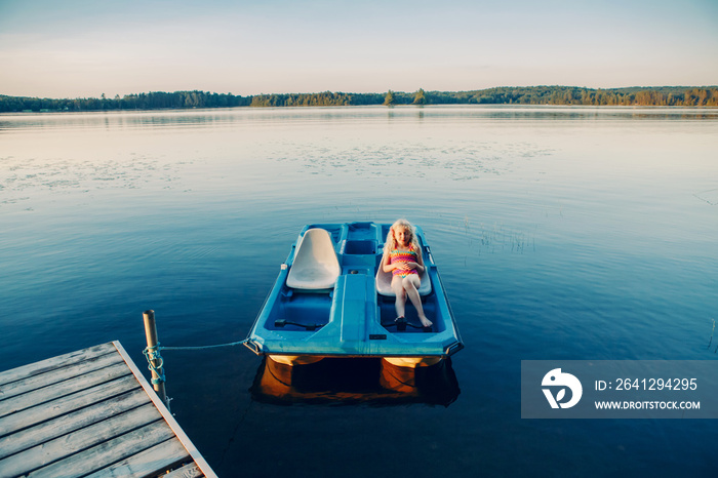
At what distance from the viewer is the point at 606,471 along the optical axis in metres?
4.97

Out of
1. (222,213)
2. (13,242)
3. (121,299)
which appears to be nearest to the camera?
(121,299)

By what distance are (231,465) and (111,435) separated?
51.5 inches

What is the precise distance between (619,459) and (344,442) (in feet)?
10.2

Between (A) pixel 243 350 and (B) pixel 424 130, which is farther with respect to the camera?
(B) pixel 424 130

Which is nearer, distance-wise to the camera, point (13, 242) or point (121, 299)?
point (121, 299)

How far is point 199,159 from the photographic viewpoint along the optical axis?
2728cm

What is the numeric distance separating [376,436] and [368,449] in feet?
0.74

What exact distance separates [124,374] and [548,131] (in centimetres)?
4499

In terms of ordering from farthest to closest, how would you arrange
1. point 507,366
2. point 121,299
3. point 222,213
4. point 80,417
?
point 222,213 → point 121,299 → point 507,366 → point 80,417

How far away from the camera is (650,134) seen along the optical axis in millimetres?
38625

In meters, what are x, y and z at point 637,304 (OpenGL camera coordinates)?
(5.24, -1.23, -8.63)

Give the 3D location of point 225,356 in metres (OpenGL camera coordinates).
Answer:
(-2.09, -1.83, -7.16)

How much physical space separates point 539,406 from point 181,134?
43535mm

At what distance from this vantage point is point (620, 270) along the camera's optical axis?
10297 mm

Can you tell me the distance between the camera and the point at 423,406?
6.03 m

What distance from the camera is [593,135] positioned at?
3884cm

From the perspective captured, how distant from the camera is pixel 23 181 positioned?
2061cm

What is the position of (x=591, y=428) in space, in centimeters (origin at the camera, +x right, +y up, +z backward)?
(286, -233, -565)

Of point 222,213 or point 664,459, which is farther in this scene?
point 222,213

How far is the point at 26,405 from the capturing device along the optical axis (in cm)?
482

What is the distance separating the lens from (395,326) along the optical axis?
718cm

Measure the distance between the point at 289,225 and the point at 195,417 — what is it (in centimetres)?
870
